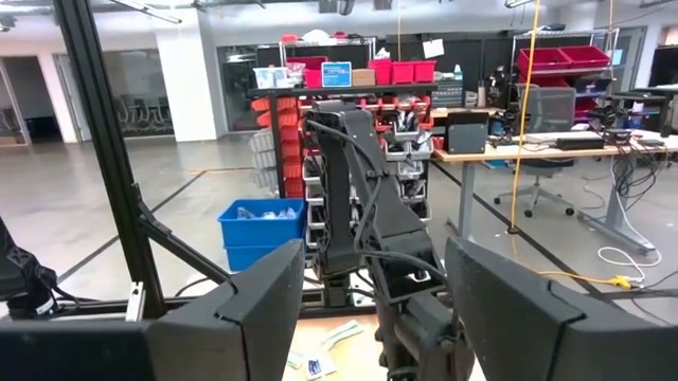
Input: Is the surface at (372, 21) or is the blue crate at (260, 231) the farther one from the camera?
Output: the surface at (372, 21)
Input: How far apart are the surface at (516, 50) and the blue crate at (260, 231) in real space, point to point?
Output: 4.95 m
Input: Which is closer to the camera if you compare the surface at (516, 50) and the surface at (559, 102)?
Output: the surface at (559, 102)
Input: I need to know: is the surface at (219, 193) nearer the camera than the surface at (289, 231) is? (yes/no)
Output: no
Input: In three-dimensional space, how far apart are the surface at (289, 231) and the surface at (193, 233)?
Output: 1.17 m
